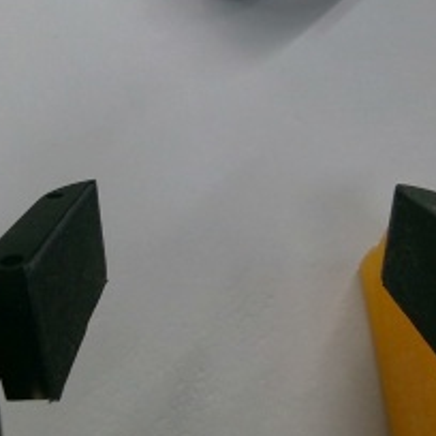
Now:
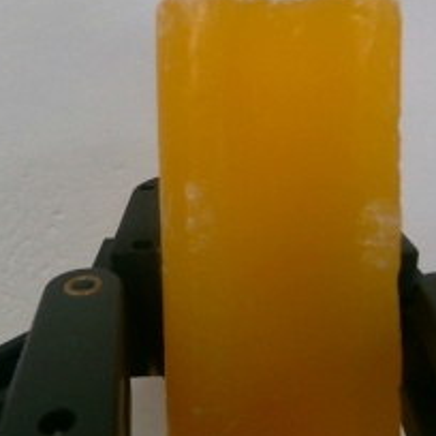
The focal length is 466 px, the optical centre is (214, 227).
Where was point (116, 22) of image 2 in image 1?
[302, 162]
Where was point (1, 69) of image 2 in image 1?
[224, 193]
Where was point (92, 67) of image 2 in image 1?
[288, 192]
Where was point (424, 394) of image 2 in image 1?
on the gripper
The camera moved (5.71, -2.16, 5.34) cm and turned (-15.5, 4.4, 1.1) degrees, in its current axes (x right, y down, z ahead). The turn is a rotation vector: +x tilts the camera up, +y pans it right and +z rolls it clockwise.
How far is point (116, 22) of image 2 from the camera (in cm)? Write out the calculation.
Match in image 1: (302, 162)
Lens distortion: small
Corrected for the turn = (302, 162) rotated by (15.5, -4.4, -1.1) degrees = (268, 25)
Disparity in x = 268 - 116 = 152 px
Pixels from centre = 268 - 214 = 54 px
Depth = (focal length * move right - pixels from centre * move ahead) / disparity = (466 * 5.71 - 54 * 5.34) / 152 = (2660.86 - 288.36) / 152 = 2372.5 / 152 = 15.6 cm
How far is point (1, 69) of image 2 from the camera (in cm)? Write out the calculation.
Match in image 1: (224, 193)
Lens distortion: small
Corrected for the turn = (224, 193) rotated by (15.5, -4.4, -1.1) degrees = (186, 60)
Disparity in x = 186 - 1 = 185 px
Pixels from centre = 186 - 214 = -28 px
Depth = (focal length * move right - pixels from centre * move ahead) / disparity = (466 * 5.71 - (-28) * 5.34) / 185 = (2660.86 - (-149.52)) / 185 = 2810.38 / 185 = 15.2 cm
